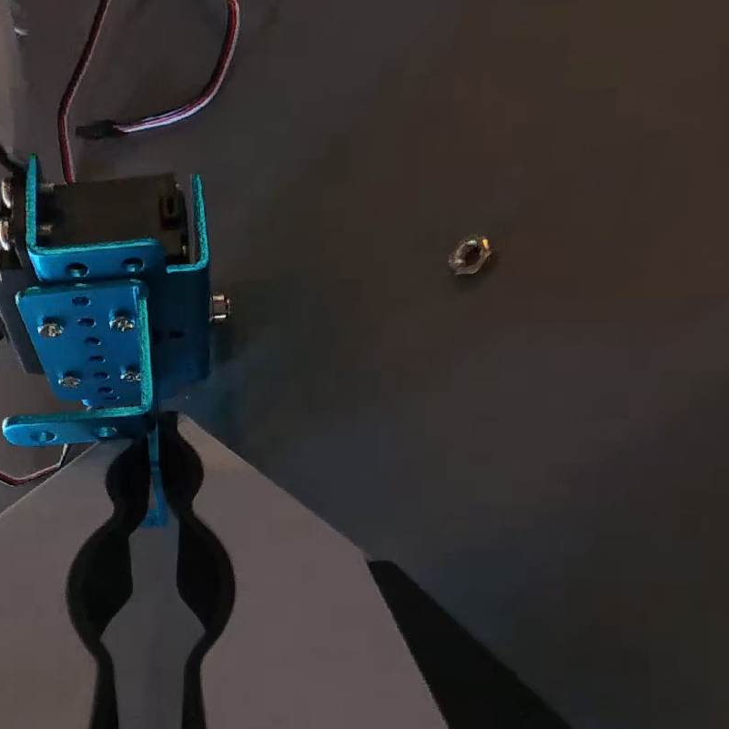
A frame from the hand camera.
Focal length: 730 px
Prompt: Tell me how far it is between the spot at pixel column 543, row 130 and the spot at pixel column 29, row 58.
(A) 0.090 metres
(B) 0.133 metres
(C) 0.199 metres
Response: C

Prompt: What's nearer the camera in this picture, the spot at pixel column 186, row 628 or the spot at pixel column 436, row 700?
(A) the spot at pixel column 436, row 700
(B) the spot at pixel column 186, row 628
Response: A

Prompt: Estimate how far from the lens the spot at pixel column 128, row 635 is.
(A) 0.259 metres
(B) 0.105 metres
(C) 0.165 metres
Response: C

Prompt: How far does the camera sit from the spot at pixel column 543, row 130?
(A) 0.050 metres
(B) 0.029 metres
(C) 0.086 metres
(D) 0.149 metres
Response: D

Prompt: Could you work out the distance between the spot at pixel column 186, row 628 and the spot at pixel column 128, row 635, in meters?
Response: 0.020 metres

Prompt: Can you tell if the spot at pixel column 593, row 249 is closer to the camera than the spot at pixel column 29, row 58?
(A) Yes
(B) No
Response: A

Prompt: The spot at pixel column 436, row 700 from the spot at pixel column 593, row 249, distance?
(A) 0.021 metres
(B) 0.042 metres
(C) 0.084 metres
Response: C

